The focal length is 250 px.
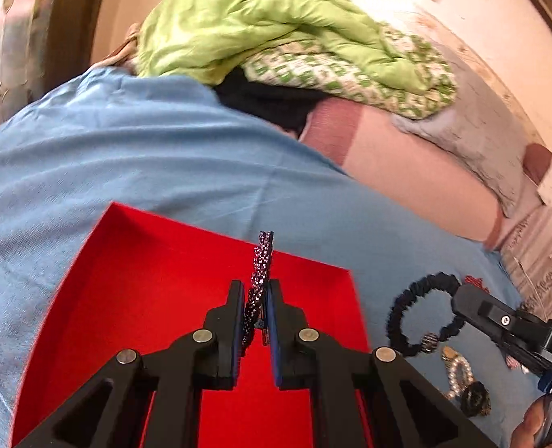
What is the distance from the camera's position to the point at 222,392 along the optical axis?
0.140 metres

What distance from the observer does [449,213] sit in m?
0.612

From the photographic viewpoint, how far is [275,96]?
52.9 centimetres

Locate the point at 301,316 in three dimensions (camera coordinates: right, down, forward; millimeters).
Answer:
(10, 36, 92)

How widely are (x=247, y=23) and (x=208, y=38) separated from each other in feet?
0.336

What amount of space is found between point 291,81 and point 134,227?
475 mm

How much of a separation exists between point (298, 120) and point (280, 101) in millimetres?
66

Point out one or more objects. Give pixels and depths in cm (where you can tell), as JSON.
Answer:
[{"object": "green quilt", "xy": [258, 26], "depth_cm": 43.4}, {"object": "red tray", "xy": [144, 288], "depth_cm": 16.9}, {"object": "dark sparkly hair clip", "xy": [260, 276], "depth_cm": 11.9}, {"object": "black scrunchie", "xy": [403, 316]}, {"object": "pearl bracelet", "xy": [458, 373]}]

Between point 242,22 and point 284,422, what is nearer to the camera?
point 284,422

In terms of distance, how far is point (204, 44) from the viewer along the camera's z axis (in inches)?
15.82

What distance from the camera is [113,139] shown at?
26.6cm

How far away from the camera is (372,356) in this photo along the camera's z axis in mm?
69

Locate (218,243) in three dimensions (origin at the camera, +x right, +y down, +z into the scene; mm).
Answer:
(-49, 17, 208)

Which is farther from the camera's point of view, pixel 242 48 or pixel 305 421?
pixel 242 48

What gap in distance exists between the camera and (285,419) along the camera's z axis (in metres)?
0.140

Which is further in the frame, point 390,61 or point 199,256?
point 390,61

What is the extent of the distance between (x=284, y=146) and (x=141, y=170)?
0.297 metres

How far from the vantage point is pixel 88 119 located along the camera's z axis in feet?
0.911
